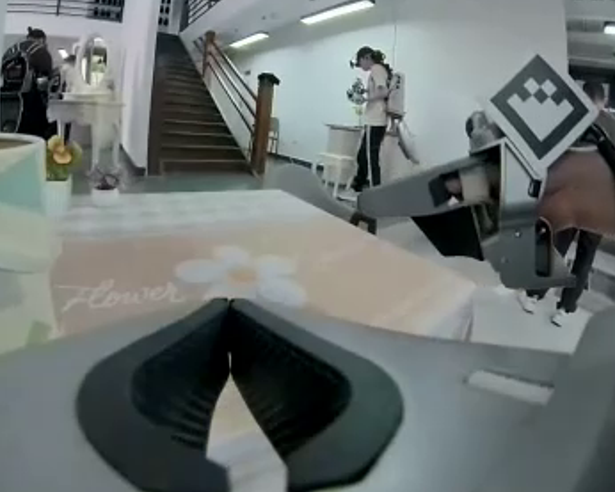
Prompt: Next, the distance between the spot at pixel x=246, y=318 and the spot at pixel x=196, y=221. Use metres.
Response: Roughly 0.459 metres.

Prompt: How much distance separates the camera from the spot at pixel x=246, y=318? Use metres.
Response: Approximately 0.100 metres.

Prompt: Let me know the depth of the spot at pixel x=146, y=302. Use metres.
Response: Approximately 0.275 metres.

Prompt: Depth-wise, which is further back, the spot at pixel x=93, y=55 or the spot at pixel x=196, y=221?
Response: I think the spot at pixel x=93, y=55.

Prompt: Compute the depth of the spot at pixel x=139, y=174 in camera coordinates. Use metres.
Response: Its depth is about 2.374 metres.

